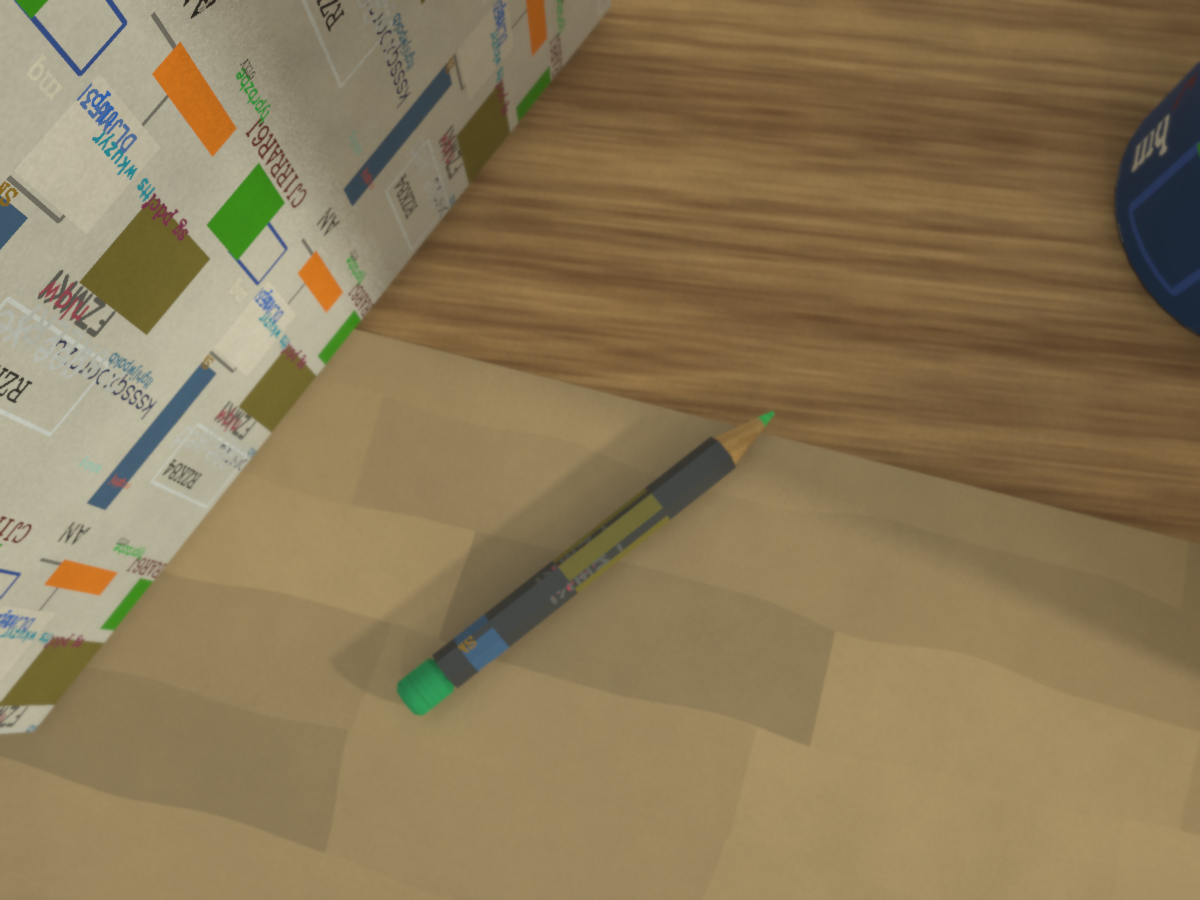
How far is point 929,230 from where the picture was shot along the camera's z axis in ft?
0.83

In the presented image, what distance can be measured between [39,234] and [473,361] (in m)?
0.11

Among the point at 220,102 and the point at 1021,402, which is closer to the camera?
the point at 220,102

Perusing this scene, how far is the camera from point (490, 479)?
0.24 metres

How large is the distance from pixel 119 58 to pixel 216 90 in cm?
2.0

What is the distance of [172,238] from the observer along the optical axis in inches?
6.51

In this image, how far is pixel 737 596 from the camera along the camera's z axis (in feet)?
0.77

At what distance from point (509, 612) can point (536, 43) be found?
115 mm

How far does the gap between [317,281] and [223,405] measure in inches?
1.13

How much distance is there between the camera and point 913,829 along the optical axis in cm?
22.6

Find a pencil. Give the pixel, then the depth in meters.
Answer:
(575, 568), 0.229 meters

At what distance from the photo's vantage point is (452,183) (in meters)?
0.24

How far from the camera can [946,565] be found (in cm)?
23.6

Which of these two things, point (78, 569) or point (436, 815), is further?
point (436, 815)

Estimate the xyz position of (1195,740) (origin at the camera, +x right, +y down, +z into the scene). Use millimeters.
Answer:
(118, 57, 229)

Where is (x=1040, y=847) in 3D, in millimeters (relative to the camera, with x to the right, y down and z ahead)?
(85, 77, 225)

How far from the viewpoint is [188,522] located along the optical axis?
232 mm
